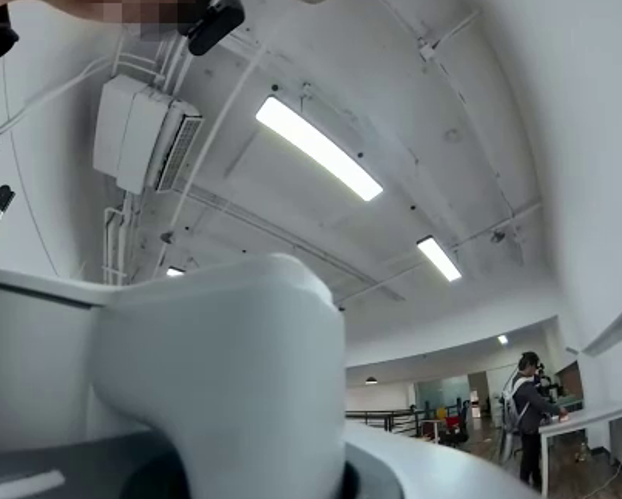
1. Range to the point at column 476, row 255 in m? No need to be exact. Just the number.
3.2
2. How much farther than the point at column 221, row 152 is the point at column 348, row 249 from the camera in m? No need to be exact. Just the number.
1.2
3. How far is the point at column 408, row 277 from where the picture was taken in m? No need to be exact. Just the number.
3.9
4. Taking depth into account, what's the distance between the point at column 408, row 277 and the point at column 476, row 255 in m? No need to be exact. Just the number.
1.1
